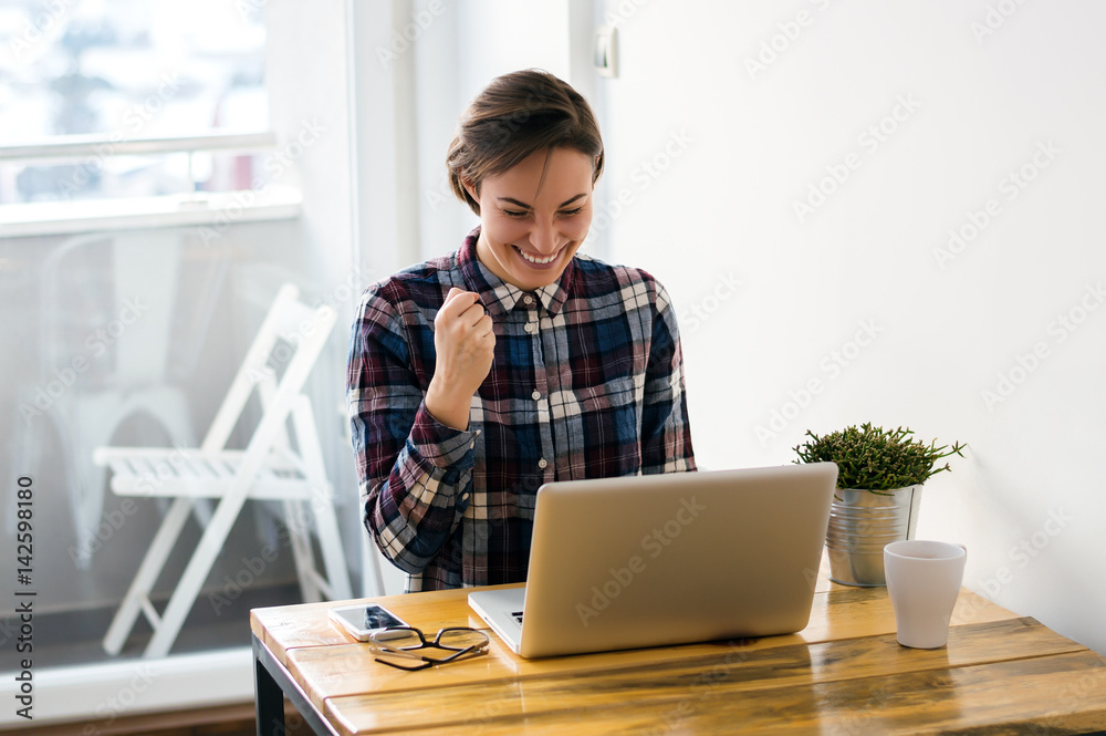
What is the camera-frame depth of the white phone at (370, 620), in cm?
353.4
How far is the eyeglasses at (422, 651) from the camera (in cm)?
342.9
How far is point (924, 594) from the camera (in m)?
3.41
